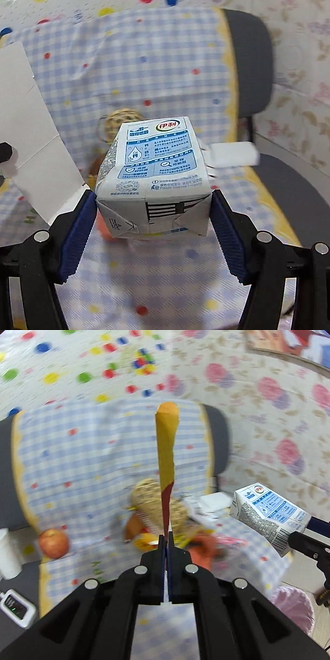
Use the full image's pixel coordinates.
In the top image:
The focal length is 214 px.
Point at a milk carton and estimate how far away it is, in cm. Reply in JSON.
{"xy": [155, 177], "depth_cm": 12.7}
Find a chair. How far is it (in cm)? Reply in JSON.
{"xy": [271, 67], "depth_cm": 44.2}
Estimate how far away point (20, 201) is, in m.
0.365
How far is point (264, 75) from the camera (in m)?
0.448
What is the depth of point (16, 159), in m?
0.192
